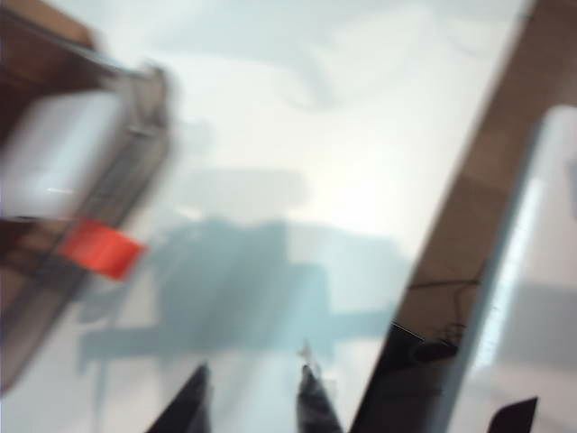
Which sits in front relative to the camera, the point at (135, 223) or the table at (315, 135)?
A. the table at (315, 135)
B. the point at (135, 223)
B
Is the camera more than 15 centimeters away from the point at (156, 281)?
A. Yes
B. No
A
